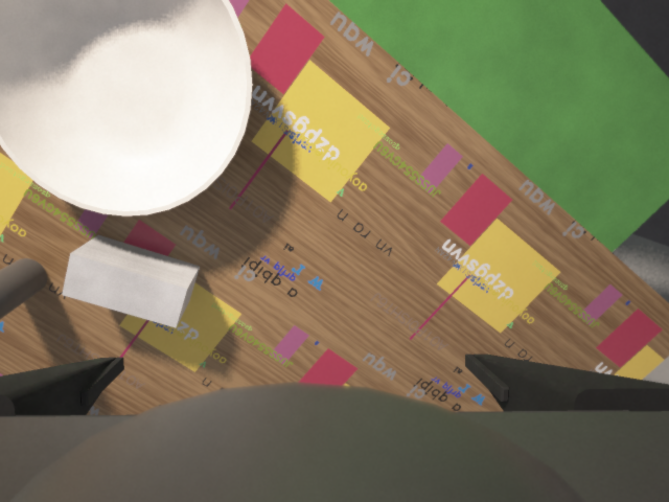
Which ways, and how much each, should the gripper shift so its fingertips land on the bowl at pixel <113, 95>? Use millimetres. No need to be exact.
left by 115, up by 115, forward by 155
Which ways, and how much each, should the gripper shift so its fingertips land on the spot at pixel <348, 372>? Use millimetres. No need to be exact.
right by 43, down by 88, forward by 200
Which ways, and how much each, should the gripper shift so its fingertips land on the spot at pixel <237, 210>? Use millimetres. No need to be exact.
left by 39, up by 42, forward by 174
